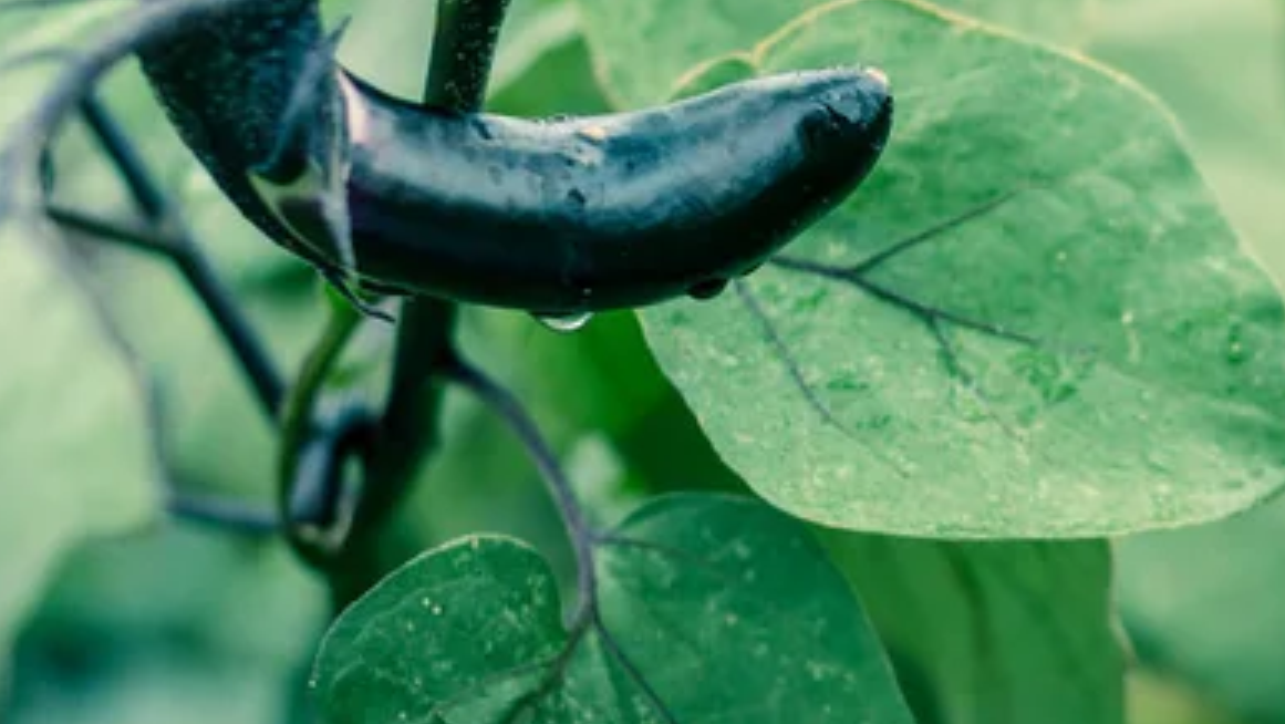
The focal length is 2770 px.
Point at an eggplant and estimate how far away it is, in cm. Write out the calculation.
Pixel: (486, 167)
Edges: (141, 61), (805, 227)
Size in pixels = √((805 − 141)² + (227 − 61)²) = 684 px
Physical size ≈ 9.6 cm
Distance = focal length × physical size ÷ size in pixels = 2770 × 9.6 ÷ 684 = 38.9 cm
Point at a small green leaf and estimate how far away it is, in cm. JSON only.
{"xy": [1001, 313], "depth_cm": 44.8}
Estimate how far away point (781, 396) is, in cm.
44.1
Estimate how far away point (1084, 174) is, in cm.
45.4
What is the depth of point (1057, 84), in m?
0.459
